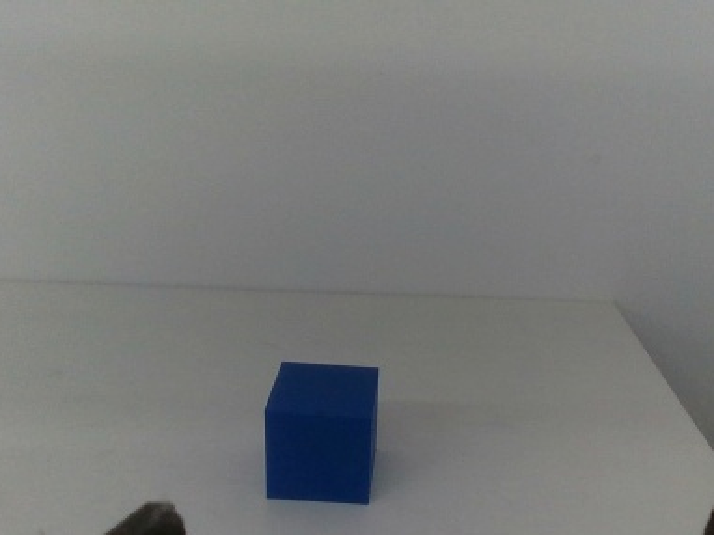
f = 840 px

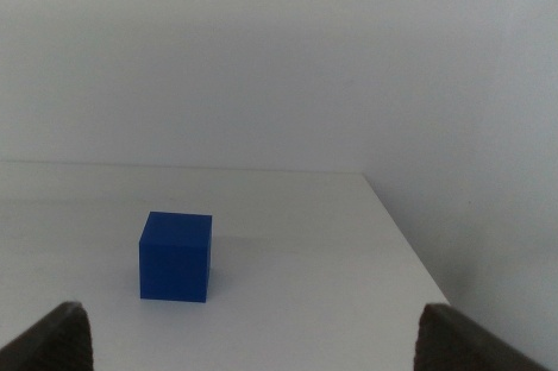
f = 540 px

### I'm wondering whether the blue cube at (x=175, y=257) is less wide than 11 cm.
Yes

